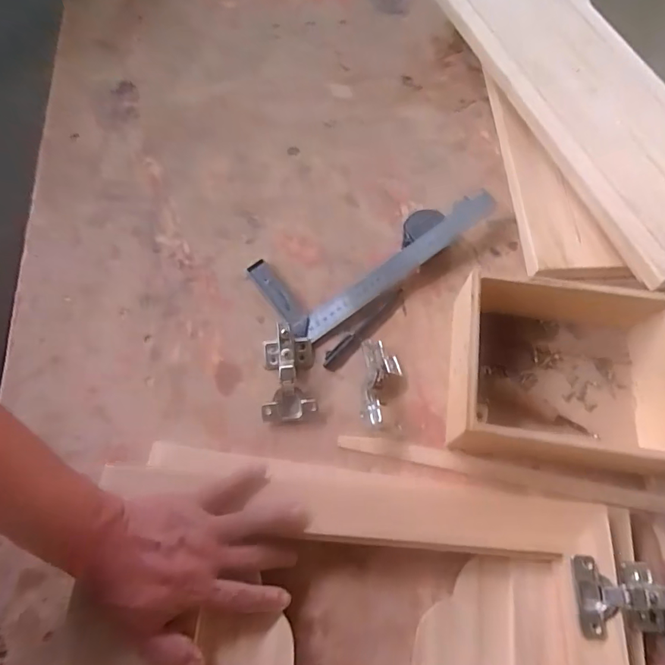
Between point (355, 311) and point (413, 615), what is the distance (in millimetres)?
314

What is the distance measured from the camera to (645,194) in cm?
53.3

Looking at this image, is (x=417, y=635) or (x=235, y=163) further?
(x=235, y=163)

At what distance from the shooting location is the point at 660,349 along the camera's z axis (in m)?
0.50

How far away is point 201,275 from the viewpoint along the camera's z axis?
0.58 metres

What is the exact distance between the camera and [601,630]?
395 mm

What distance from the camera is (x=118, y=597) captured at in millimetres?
361

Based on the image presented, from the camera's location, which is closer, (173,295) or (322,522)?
(322,522)

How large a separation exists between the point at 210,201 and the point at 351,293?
0.793 ft

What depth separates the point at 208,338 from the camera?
1.802 ft

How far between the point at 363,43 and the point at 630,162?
1.449ft

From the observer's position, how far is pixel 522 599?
16.70 inches

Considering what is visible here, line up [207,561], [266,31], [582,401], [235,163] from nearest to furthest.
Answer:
[207,561] < [582,401] < [235,163] < [266,31]

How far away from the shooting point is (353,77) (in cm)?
72.9

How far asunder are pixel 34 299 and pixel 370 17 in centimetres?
66.7

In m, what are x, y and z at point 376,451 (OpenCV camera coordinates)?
(0.047, 0.125, 0.497)

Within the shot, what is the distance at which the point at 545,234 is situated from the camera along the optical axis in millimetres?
552

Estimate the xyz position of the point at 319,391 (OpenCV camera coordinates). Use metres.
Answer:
(-0.015, 0.066, 0.528)

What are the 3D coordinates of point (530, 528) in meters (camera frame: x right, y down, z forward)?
(0.182, 0.181, 0.434)

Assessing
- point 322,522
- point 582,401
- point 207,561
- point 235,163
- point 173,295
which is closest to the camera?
point 207,561

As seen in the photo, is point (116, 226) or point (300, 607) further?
point (116, 226)

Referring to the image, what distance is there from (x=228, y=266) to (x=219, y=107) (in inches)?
10.75

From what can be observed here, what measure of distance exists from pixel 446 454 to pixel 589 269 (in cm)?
26.9
